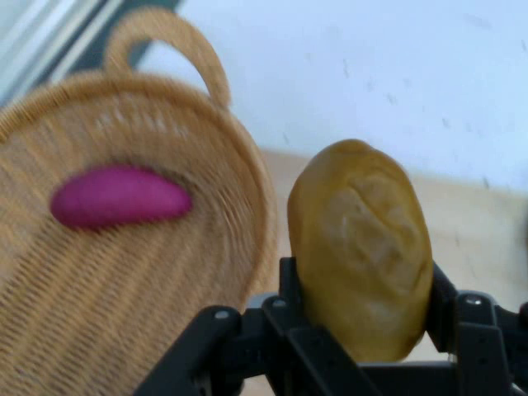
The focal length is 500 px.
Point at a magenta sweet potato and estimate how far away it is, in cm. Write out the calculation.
Location: (119, 196)
Endpoints: (51, 205), (180, 186)
Apparent size = sqrt((180 - 51)^2 + (205 - 186)^2) = 130 px
Physical size ≈ 10.6 cm
Depth = focal length * physical size / apparent size = 500 * 10.6 / 130 = 40.8 cm
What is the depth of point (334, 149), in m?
0.17
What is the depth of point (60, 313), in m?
0.39
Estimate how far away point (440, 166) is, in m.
0.45
